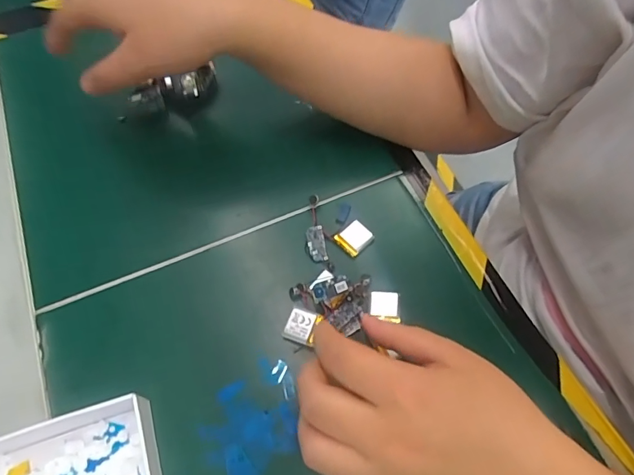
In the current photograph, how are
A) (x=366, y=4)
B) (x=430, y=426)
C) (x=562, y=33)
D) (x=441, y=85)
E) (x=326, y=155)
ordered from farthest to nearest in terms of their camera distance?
1. (x=366, y=4)
2. (x=326, y=155)
3. (x=441, y=85)
4. (x=562, y=33)
5. (x=430, y=426)

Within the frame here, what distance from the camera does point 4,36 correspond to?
41.9 cm

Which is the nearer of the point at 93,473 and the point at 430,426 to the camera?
the point at 430,426

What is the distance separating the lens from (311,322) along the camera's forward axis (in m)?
0.28

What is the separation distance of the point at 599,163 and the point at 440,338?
13.2 centimetres

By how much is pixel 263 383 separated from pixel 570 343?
233 mm

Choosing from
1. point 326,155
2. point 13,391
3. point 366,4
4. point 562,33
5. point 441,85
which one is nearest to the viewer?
point 562,33

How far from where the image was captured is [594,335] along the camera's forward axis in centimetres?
30.0

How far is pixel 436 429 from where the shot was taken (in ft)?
0.64

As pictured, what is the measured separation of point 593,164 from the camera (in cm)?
24.8

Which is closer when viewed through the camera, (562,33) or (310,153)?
(562,33)

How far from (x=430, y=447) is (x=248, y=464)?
0.12m

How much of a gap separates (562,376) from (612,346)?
0.04m

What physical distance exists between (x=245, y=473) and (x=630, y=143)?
10.76 inches

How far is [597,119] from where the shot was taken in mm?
237

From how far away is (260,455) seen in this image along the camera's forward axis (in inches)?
10.10

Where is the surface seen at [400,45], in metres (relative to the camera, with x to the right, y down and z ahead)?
(0.061, -0.140, 0.318)

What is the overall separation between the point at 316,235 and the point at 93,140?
8.84 inches

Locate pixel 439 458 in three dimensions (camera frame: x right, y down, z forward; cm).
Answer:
(5.4, 9.8, 19.3)

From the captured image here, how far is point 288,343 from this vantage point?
0.29 metres

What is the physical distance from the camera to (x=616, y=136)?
0.23m

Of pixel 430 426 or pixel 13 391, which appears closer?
pixel 430 426

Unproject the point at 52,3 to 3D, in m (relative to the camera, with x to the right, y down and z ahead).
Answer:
(-0.268, -0.238, 0.442)
